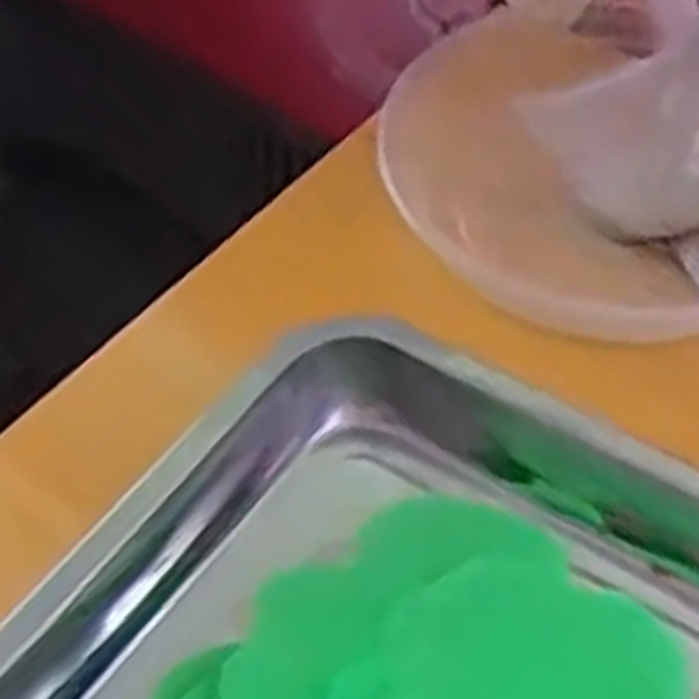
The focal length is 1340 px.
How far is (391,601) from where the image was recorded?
1.537 feet

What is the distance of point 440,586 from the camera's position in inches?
18.73

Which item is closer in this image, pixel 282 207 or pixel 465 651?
pixel 465 651

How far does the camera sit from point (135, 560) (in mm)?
466

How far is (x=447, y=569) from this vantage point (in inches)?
18.91

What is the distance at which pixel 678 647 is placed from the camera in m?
0.47

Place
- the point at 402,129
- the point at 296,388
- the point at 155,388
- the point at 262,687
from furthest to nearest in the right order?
the point at 402,129
the point at 155,388
the point at 296,388
the point at 262,687

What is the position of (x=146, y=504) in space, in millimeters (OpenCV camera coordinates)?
(-71, 54, 468)

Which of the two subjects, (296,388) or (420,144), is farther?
(420,144)

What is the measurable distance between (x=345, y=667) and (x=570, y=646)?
0.261ft

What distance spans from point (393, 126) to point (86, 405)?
0.696 ft

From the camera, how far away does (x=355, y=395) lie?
0.52 metres

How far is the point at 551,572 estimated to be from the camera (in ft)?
1.59

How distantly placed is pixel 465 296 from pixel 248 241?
105 mm

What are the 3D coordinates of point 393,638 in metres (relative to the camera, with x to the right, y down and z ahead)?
(0.015, 0.099, 0.458)

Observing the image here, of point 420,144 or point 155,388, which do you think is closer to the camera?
point 155,388

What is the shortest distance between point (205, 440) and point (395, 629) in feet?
0.32

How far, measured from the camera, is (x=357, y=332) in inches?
20.28

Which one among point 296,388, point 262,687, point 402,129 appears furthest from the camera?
point 402,129

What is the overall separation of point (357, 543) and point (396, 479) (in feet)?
0.13

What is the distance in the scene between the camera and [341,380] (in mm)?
519

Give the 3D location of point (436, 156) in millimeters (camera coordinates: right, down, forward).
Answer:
(44, -98, 684)

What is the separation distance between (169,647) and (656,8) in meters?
0.42
